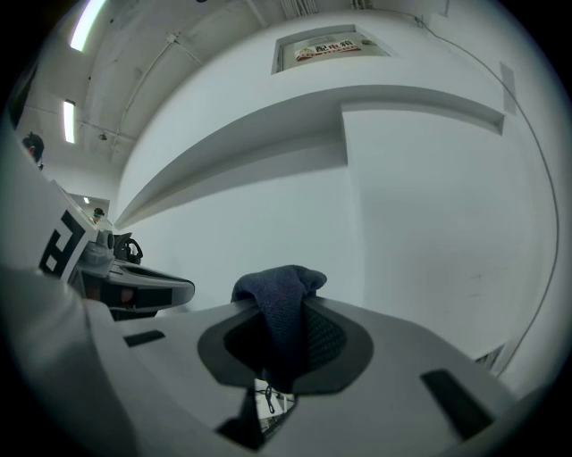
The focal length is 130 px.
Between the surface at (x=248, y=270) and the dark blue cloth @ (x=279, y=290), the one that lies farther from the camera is the surface at (x=248, y=270).
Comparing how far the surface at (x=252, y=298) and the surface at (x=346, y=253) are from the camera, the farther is the surface at (x=346, y=253).
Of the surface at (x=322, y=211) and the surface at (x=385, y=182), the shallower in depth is the surface at (x=385, y=182).
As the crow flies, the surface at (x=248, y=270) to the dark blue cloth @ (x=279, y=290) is 44 centimeters.
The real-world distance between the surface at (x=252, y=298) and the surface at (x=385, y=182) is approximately 32 centimeters.
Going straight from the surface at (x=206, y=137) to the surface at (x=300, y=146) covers 35 centimeters.
